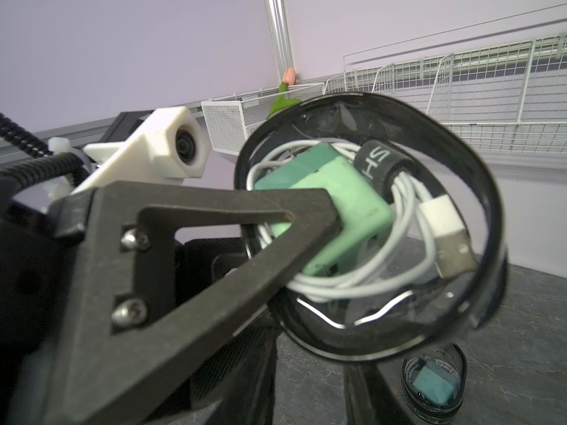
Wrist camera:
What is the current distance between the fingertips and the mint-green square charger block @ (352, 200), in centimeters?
Roughly 5.6 centimeters.
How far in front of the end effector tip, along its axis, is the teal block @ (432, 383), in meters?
Approx. 0.129 meters.
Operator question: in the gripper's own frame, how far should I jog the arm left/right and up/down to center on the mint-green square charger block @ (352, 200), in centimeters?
Move 1.5 centimeters right and 5.2 centimeters up.
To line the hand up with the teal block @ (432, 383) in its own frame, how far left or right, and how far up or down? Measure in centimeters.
The gripper should go 16.8 centimeters right and 25.4 centimeters down.
